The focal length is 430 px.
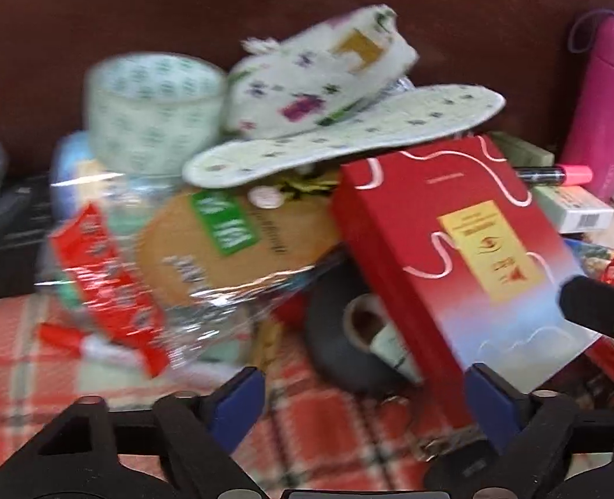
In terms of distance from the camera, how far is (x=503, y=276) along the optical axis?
7.78 inches

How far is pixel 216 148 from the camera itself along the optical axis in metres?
0.253

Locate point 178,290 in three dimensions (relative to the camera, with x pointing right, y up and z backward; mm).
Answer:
(-62, -19, -202)

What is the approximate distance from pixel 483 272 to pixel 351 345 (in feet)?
0.266

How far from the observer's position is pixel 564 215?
29.1 cm

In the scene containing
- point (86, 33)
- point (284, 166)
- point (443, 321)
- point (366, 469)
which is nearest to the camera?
point (443, 321)

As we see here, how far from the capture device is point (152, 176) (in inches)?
9.59

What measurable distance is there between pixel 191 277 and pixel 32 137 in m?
0.213

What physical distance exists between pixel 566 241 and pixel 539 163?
0.071 m

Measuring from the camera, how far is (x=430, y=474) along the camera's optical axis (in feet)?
0.615

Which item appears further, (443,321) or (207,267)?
(207,267)

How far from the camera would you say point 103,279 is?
0.690 feet

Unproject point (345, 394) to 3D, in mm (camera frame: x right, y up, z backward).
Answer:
(21, -81, -233)

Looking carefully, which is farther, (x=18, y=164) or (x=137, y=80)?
(x=18, y=164)

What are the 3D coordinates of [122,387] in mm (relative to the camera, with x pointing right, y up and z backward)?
(-108, -77, -225)

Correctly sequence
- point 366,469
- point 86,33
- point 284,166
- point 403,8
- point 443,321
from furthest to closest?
point 403,8 → point 86,33 → point 284,166 → point 366,469 → point 443,321

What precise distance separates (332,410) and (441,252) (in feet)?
0.340

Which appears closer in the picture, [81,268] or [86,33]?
[81,268]

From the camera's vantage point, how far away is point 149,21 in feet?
0.847

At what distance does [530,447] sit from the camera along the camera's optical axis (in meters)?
0.068

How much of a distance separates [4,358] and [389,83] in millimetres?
303

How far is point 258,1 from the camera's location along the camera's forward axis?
0.869ft

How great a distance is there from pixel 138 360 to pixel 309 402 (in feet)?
0.321
